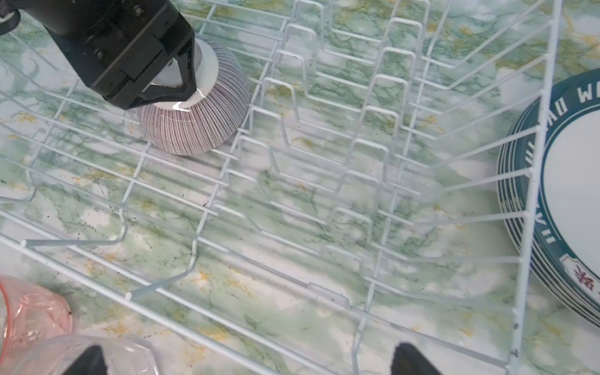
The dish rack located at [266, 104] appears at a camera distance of 37 cm.
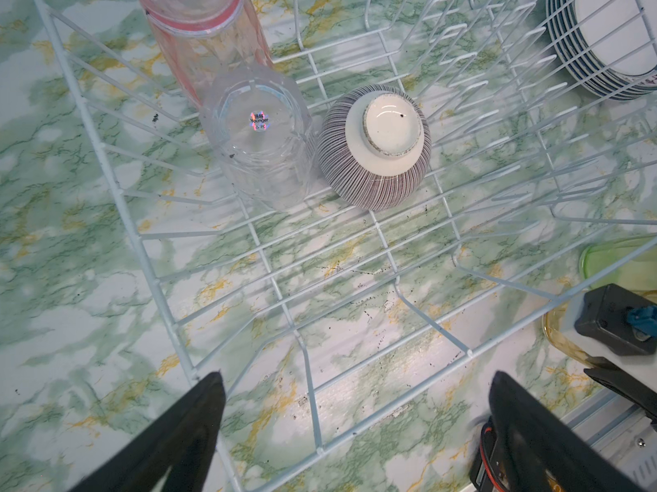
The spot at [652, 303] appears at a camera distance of 16 cm.
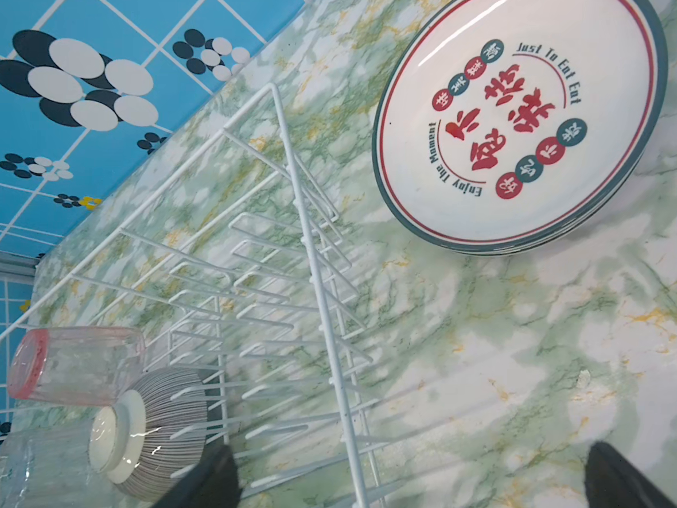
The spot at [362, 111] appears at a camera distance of 38 cm.
